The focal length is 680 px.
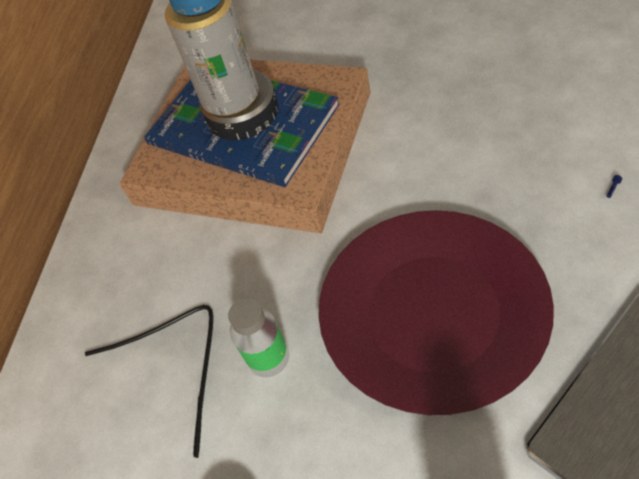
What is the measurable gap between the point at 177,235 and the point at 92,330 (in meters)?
0.138

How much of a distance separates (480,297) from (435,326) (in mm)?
54

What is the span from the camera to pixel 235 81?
0.703 meters

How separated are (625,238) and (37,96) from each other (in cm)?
88.2

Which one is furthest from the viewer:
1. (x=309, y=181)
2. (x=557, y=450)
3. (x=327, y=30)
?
(x=327, y=30)

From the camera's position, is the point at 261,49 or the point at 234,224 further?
the point at 261,49

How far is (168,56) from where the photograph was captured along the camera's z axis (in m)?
0.957

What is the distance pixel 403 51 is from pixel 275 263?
34.9 cm

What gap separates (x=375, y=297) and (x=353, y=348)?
2.49 inches

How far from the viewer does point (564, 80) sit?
808 mm

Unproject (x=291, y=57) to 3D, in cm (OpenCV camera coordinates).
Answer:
(-3.8, -24.3, 91.2)

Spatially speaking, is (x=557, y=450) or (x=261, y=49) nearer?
(x=557, y=450)

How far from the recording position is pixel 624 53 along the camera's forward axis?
81.6 centimetres

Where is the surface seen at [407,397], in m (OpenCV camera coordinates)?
(0.078, 0.140, 0.602)

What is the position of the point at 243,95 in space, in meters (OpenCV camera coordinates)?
(-0.081, -0.153, 0.722)

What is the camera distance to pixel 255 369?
0.640 meters

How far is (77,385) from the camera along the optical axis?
68.3 cm

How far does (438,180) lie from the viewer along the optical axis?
0.754 m

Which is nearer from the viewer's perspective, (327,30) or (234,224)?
(234,224)

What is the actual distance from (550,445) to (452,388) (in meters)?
0.092

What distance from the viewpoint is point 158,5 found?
103.1cm

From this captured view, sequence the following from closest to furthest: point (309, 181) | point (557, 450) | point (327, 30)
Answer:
point (557, 450), point (309, 181), point (327, 30)

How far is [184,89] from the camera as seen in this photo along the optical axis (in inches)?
32.66
